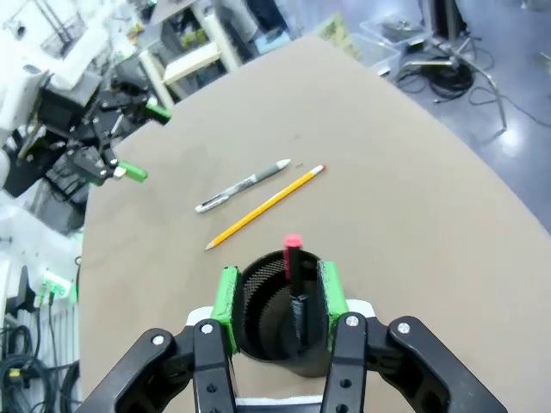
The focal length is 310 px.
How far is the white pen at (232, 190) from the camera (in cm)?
41.7
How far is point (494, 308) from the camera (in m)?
0.22
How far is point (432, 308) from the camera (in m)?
0.25
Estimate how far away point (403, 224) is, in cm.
30.5
